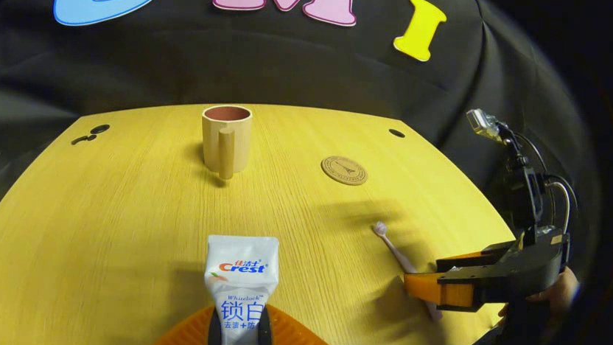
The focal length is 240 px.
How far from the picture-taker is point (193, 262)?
22.0 centimetres

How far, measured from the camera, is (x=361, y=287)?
0.797ft

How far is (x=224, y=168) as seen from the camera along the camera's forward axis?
31.6 cm

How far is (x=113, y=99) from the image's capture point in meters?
0.469

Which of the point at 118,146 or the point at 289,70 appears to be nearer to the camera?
the point at 118,146

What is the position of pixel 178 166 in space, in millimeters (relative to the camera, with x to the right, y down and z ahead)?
(-211, -16, 353)

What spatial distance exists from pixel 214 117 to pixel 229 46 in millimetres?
279

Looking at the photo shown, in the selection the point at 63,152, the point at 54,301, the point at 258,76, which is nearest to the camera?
the point at 54,301

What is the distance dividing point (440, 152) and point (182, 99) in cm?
80.6

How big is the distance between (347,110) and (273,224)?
1.861 feet

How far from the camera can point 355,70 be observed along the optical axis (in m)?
0.626

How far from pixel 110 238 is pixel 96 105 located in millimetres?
536

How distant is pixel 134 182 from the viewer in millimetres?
297

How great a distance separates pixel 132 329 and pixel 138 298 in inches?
1.57

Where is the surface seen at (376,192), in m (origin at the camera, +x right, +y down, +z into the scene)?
(0.129, 0.036, 0.419)

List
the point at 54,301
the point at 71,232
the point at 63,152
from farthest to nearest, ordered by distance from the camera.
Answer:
1. the point at 63,152
2. the point at 71,232
3. the point at 54,301

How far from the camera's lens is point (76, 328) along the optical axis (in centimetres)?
9.5

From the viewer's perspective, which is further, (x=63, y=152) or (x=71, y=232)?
(x=63, y=152)

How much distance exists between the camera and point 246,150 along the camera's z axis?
366 mm

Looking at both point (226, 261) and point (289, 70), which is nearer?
point (226, 261)

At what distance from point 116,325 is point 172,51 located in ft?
2.031

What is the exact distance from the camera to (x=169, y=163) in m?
0.356

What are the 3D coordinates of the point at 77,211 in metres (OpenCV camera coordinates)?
(-0.324, 0.052, 0.215)
